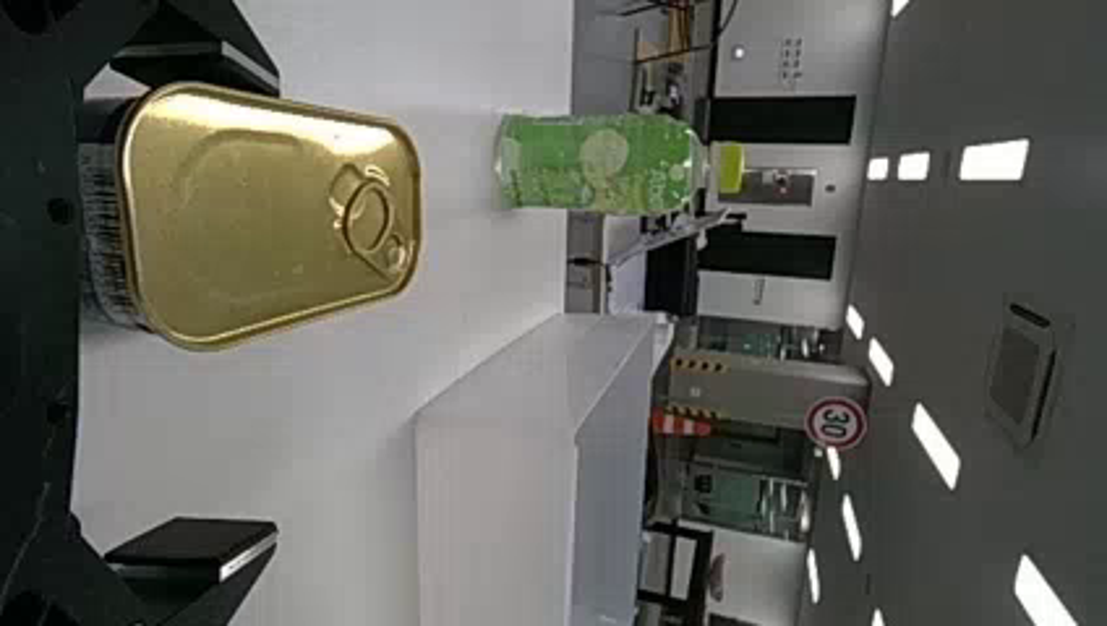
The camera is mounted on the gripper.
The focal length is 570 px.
grip width for the gold tin at [270, 212]: 5.7 centimeters
the gold tin at [270, 212] z distance from camera: 13.8 centimeters
